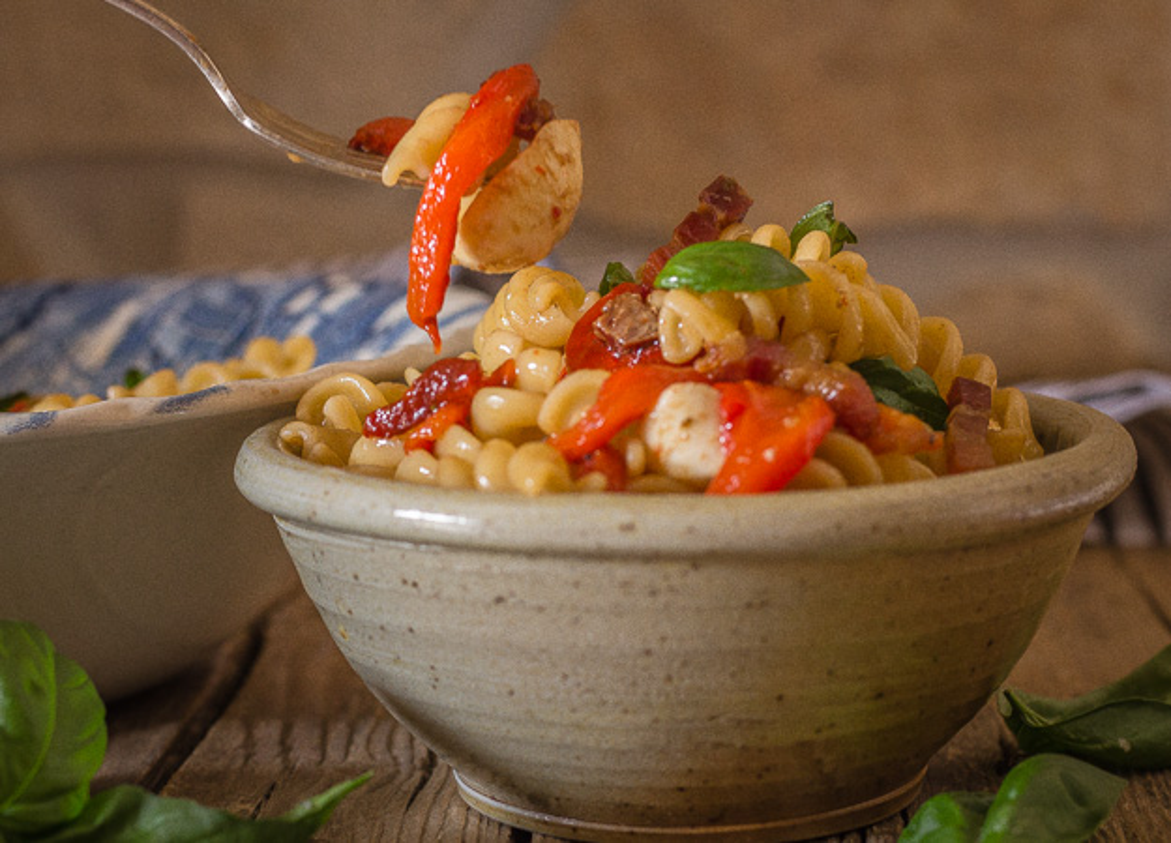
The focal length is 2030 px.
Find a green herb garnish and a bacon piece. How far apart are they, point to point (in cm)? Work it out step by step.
Green herb garnish: pixel (729, 268), depth ≈ 35.0 cm
Bacon piece: pixel (806, 383), depth ≈ 35.1 cm
Offset in the image plane ≈ 2.4 cm
Depth offset = 35.1 - 35.0 = 0.1 cm
Distance = √(offset in the image plane² + depth offset²) = √(2.4² + 0.1²) = 2.4 cm
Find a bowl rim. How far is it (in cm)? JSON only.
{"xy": [716, 521], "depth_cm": 31.7}
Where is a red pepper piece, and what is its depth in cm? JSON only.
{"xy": [459, 180], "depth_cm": 39.3}
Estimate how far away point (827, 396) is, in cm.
34.9
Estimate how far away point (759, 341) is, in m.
0.357
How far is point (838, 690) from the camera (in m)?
0.340
